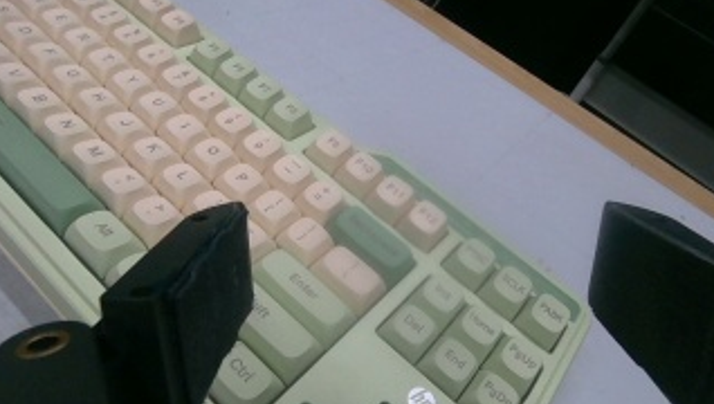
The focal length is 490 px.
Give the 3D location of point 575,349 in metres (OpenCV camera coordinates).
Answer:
(0.092, 0.062, 0.198)

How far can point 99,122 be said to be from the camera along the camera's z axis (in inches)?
8.39

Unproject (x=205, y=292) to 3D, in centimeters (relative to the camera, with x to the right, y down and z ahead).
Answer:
(-2.4, 1.4, 7.8)

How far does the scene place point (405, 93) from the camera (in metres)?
0.362

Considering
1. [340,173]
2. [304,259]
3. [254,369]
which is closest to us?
[254,369]

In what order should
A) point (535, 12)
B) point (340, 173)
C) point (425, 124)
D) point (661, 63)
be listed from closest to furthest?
point (340, 173) < point (425, 124) < point (661, 63) < point (535, 12)

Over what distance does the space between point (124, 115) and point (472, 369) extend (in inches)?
6.93

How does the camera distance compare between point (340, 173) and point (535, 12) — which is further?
point (535, 12)

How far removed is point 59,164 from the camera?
189 millimetres

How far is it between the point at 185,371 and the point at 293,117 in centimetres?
17.8

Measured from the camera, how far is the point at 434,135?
13.12 inches

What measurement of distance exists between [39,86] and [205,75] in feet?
0.235

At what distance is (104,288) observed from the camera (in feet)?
0.548

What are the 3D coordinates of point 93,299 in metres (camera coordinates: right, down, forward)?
(-0.086, 0.032, 0.162)

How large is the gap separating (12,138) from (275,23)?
0.740 ft

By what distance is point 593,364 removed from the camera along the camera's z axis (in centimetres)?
23.3

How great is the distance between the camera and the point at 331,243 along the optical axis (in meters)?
0.197

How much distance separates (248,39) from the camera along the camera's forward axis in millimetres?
348

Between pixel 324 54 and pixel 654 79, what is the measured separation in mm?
1438

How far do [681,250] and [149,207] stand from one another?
0.168 metres

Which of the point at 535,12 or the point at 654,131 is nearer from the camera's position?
the point at 654,131

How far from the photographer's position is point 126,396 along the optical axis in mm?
68

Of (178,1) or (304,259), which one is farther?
(178,1)
